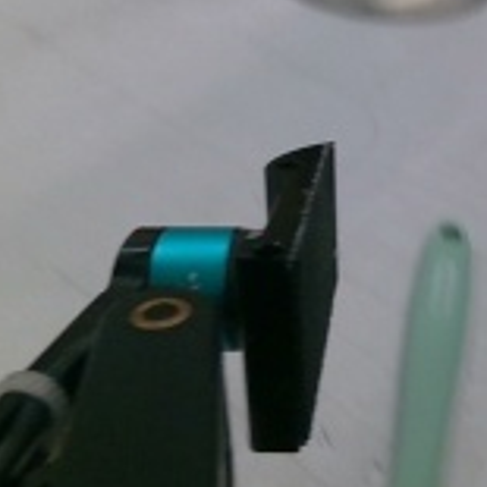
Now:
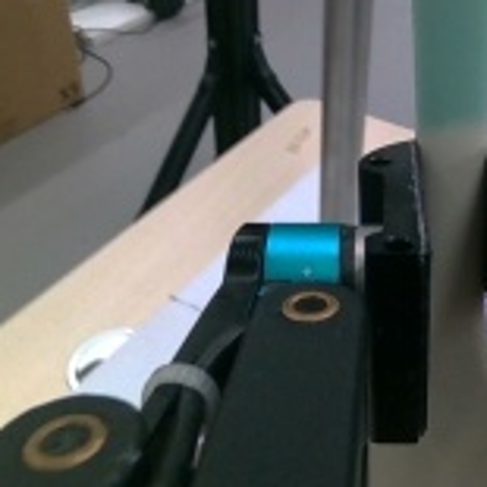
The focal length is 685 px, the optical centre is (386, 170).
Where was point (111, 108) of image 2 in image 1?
out of view
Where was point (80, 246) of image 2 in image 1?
hidden
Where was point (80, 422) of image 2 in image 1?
on the gripper
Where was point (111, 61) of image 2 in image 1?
out of view
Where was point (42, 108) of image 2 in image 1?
out of view
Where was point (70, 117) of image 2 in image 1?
out of view
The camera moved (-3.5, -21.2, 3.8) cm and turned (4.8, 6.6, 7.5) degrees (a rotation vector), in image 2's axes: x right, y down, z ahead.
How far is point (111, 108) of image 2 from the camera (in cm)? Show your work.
In image 1: out of view, so can't triangulate
Depth by eye ≈ 178.2 cm
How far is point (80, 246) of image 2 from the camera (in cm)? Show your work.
In image 1: hidden, so can't triangulate
Depth by eye ≈ 135.3 cm
